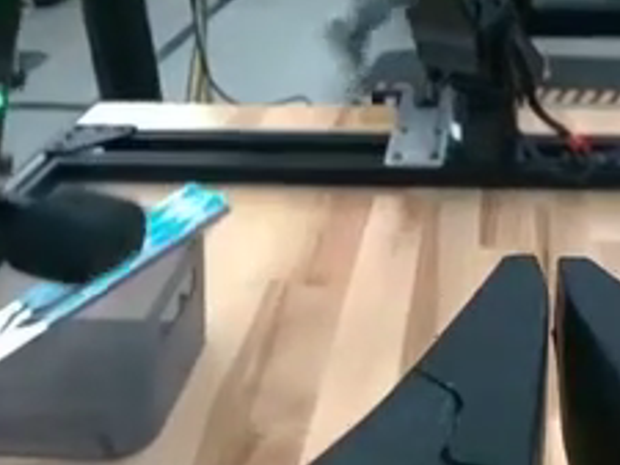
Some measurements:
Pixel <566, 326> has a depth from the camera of 8.8 cm.
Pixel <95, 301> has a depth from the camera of 50.7 cm.
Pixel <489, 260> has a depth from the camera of 64.2 cm.
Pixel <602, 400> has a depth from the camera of 8.0 cm.
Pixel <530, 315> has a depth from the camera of 8.5 cm.
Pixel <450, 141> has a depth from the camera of 76.6 cm.
